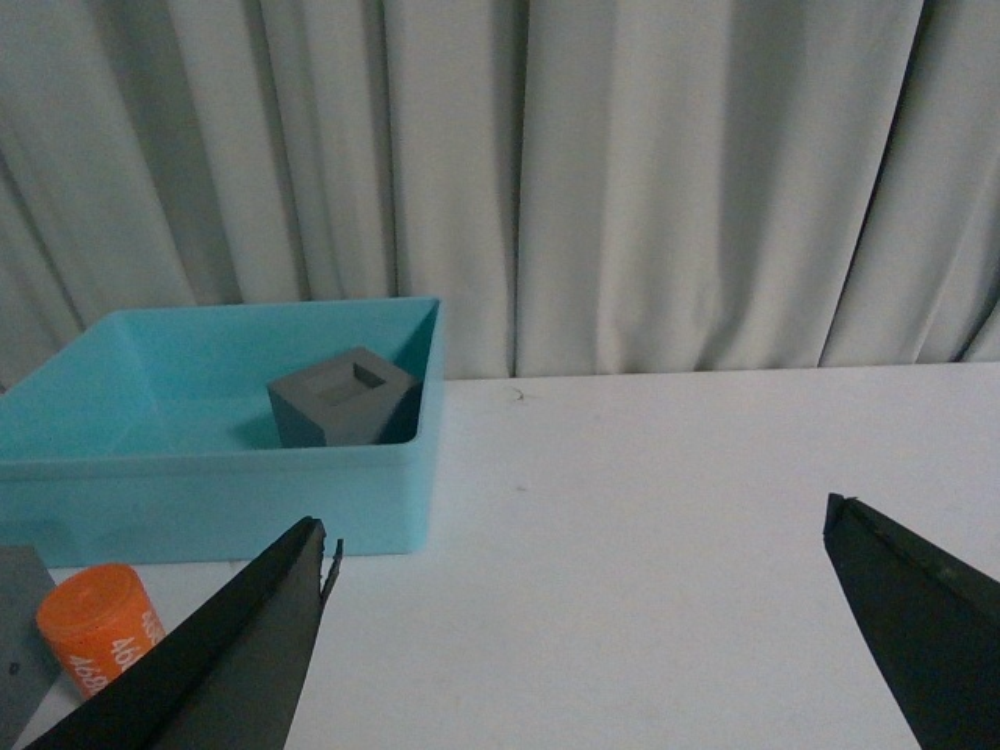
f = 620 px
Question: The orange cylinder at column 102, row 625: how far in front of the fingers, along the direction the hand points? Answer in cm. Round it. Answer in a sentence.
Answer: Only counting the approach direction, the orange cylinder at column 102, row 625 is forward of the fingertip plane by 13 cm.

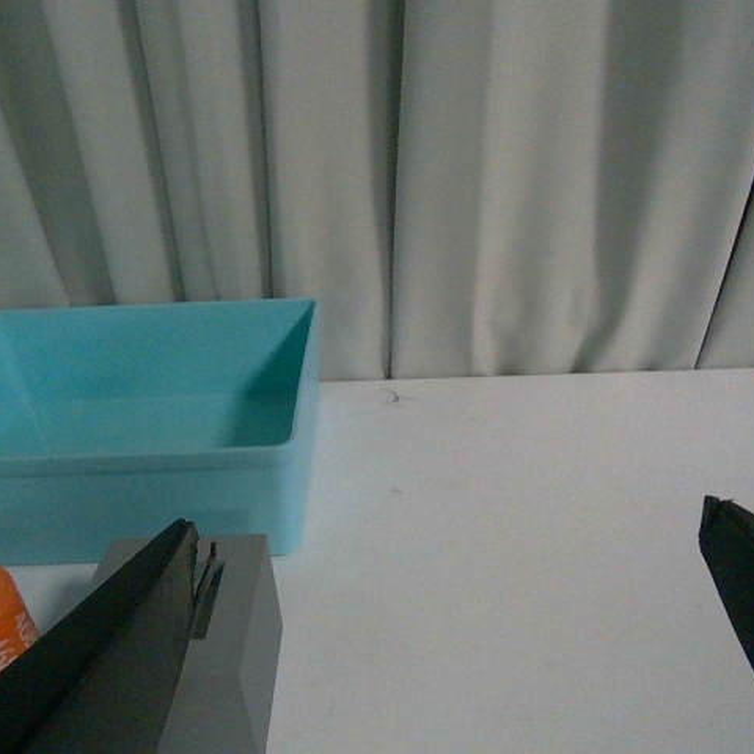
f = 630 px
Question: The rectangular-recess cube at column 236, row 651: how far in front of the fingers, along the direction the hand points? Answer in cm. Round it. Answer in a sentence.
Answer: Only counting the approach direction, the rectangular-recess cube at column 236, row 651 is forward of the fingertip plane by 11 cm.

